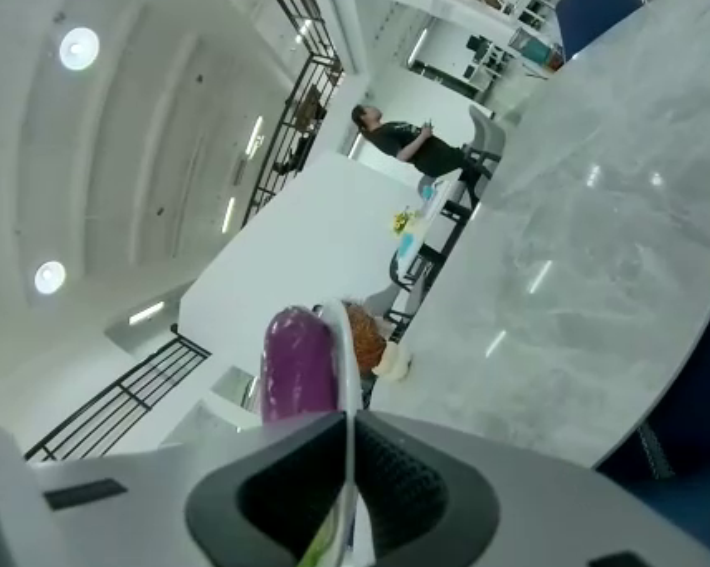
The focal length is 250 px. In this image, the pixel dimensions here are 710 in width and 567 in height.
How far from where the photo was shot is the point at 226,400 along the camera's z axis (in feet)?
11.890

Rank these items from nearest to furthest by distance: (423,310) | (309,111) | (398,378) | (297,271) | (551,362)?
(551,362), (398,378), (423,310), (297,271), (309,111)

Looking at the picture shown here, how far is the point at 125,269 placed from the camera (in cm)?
498.0

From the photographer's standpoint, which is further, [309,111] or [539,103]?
[309,111]

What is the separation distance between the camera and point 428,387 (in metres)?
0.498

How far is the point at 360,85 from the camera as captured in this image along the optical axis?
401.4 centimetres

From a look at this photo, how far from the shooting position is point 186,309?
13.513ft

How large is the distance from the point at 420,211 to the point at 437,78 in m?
7.592

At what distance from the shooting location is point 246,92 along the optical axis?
5.440 metres

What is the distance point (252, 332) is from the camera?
13.026 ft

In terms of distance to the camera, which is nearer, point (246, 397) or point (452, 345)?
point (452, 345)

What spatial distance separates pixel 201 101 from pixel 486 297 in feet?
23.049

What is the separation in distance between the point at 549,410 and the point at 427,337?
44.3 cm

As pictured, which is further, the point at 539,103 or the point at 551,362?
the point at 539,103

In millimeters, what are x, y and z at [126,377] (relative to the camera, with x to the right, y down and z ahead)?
(-3786, 1520, 3118)

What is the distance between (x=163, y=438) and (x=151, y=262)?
16.507 ft

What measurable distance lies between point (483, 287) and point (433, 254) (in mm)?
1245

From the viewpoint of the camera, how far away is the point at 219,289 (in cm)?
385.5

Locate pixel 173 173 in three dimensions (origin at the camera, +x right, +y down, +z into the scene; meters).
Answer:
(-4.386, -2.717, 5.031)

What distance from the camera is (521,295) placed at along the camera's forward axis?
0.342 metres

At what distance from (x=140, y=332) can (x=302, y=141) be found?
19.486 feet

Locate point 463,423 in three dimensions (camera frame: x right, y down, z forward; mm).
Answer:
(163, 209, 326)

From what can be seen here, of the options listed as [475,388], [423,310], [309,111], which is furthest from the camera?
[309,111]
